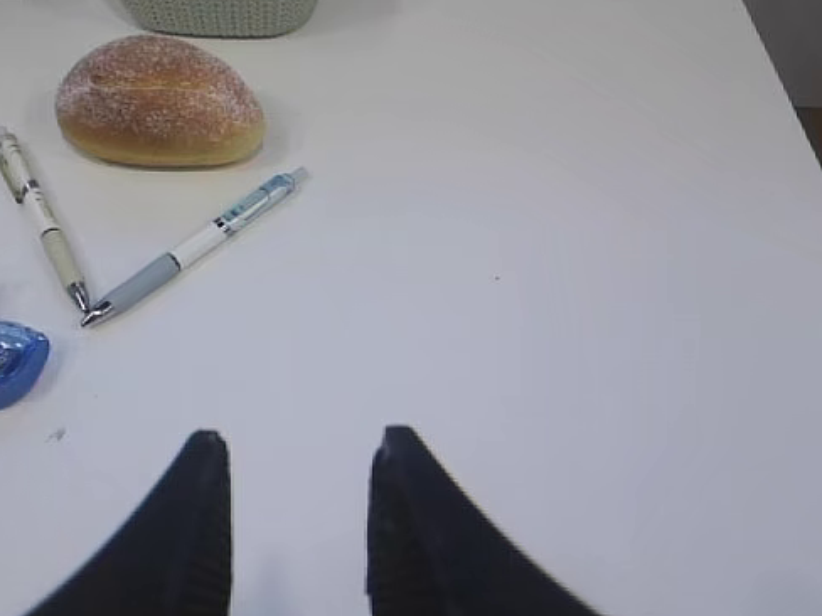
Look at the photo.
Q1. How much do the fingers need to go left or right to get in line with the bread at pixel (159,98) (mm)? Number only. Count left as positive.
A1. 63

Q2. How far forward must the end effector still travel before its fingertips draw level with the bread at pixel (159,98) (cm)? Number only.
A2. 32.4

